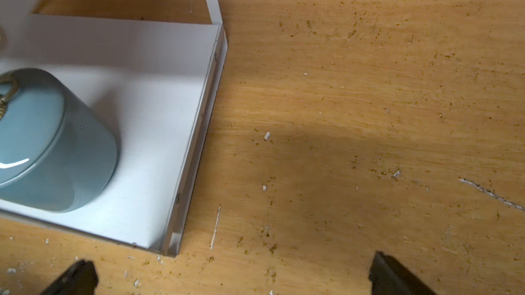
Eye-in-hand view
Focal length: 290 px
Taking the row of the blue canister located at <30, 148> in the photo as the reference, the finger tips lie below it.
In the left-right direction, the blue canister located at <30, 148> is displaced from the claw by 11.2 centimeters left.
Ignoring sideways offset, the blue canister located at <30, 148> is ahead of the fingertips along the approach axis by 7.5 centimeters.
